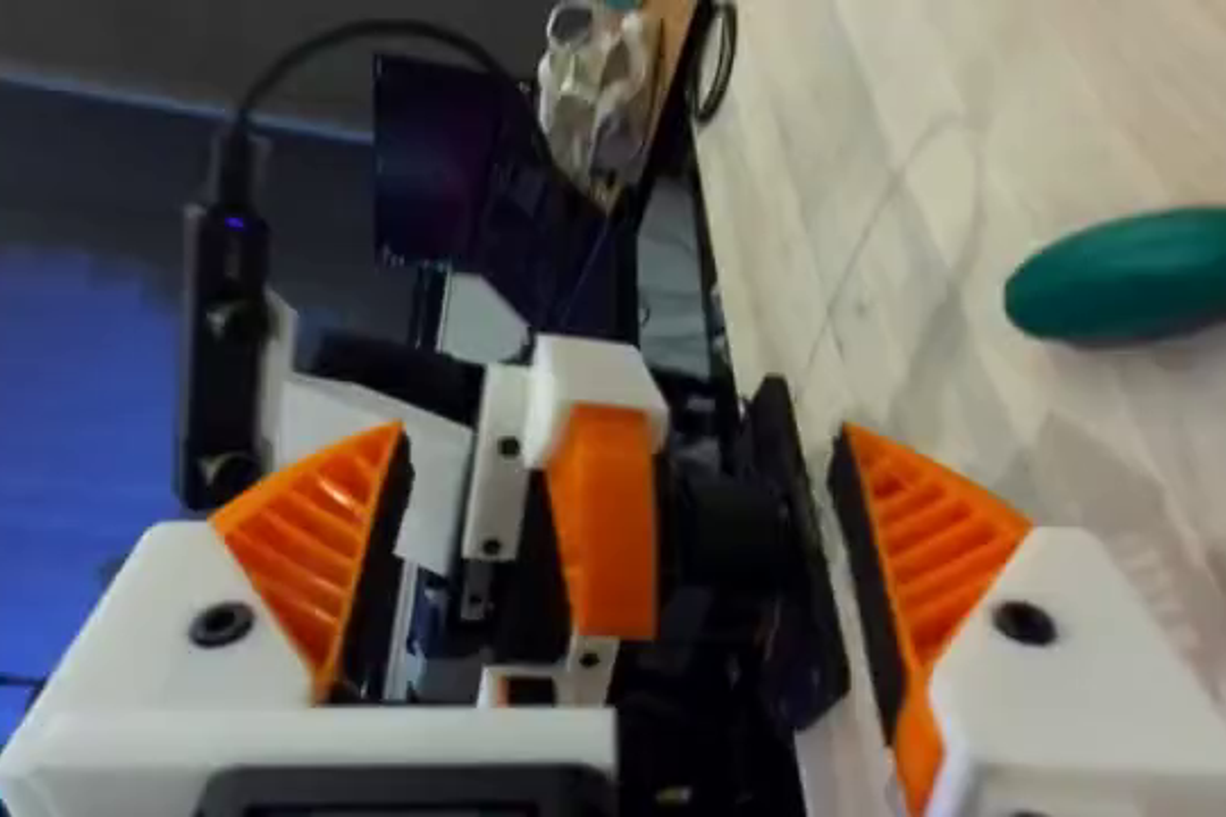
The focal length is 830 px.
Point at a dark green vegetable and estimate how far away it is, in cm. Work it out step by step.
Position in the image: (1152, 271)
Edges: (1144, 215), (1164, 336)
Size in the image = √((1164 − 1144)² + (336 − 215)²) = 123 px
True size ≈ 3.5 cm
Depth = focal length × true size ÷ size in the image = 830 × 3.5 ÷ 123 = 23.6 cm
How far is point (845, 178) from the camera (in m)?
0.471
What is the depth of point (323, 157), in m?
3.150
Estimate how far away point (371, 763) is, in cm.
11.9
